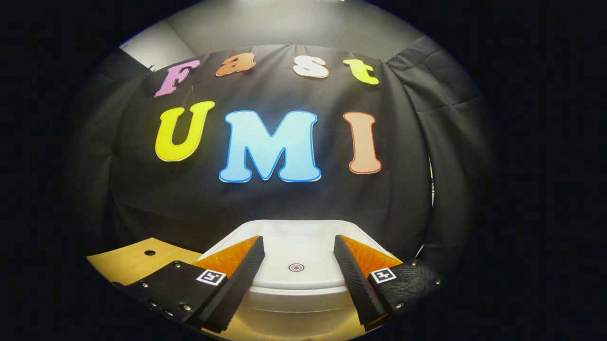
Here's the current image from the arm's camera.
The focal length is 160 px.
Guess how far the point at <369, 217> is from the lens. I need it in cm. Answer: Estimated at 54.1 cm.
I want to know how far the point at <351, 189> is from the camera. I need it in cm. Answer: Looks like 53.8 cm.
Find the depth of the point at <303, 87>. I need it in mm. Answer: The point at <303, 87> sits about 543 mm away.
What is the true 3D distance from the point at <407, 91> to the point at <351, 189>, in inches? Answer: It comes to 29.5 in.
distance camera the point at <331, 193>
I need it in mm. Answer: Estimated at 523 mm.
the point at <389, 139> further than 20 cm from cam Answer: Yes.
